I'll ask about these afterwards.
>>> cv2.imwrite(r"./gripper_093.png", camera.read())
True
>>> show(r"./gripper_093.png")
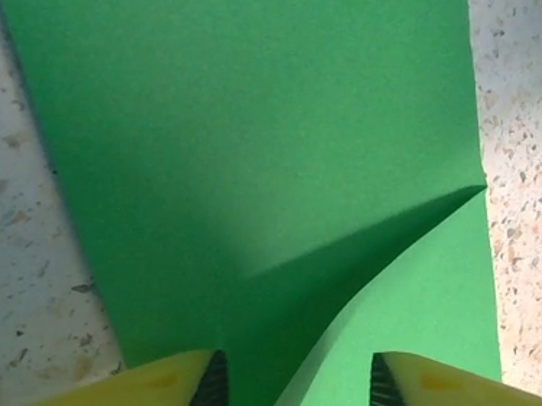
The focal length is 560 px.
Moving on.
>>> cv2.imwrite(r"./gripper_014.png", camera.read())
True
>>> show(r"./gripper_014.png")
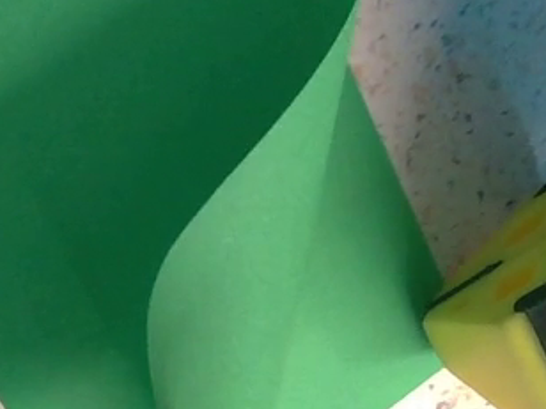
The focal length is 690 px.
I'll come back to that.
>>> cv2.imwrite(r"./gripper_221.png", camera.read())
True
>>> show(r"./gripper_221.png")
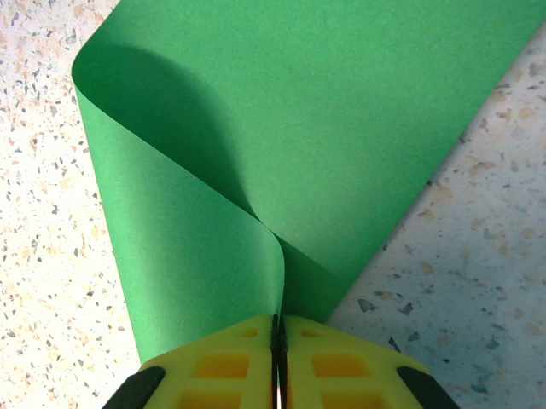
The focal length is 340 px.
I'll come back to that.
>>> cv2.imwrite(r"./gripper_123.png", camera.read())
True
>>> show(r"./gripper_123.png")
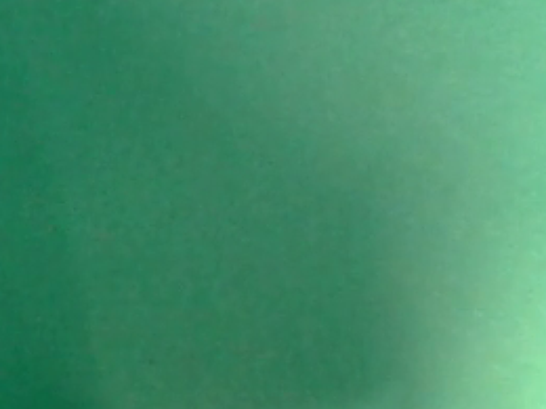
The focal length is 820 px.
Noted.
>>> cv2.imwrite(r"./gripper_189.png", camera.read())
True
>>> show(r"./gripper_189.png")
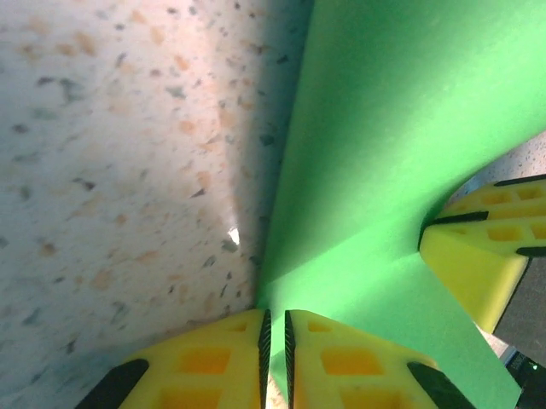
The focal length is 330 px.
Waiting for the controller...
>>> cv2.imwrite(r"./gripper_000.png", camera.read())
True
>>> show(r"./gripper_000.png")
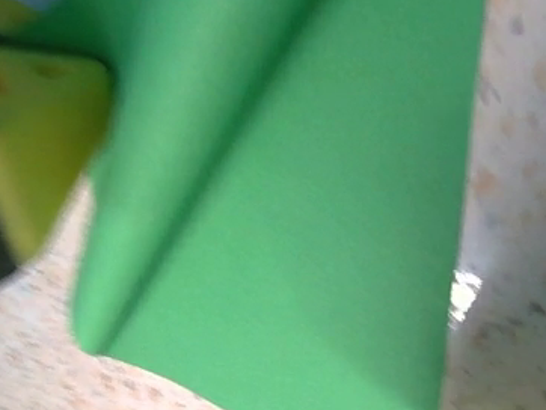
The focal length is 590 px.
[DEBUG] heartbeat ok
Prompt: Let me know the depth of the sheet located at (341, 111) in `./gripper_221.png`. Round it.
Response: around 8cm

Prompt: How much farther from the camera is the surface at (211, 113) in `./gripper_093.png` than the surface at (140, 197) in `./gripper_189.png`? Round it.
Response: 4cm

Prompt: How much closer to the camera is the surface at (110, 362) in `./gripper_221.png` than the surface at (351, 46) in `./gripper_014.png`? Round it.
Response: 4cm

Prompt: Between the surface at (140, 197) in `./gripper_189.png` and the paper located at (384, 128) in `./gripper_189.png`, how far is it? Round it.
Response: around 6cm

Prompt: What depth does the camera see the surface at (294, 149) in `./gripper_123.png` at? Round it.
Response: around 9cm

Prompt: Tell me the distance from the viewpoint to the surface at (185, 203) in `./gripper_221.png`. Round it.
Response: around 9cm

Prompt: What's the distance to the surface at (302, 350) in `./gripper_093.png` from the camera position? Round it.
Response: around 12cm

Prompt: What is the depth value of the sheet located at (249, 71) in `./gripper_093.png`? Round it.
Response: around 10cm

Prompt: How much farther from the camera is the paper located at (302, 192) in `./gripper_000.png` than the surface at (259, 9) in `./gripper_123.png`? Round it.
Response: 2cm

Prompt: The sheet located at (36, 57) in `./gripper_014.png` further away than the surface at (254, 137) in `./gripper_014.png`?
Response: no

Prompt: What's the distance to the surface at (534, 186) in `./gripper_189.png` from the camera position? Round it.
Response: around 13cm

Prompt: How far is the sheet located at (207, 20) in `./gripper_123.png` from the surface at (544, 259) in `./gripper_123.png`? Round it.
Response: around 5cm

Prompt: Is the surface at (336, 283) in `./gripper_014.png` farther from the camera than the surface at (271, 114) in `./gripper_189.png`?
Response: yes

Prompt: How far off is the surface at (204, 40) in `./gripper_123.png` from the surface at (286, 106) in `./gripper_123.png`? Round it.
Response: around 1cm

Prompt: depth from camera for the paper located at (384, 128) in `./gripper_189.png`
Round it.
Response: around 8cm

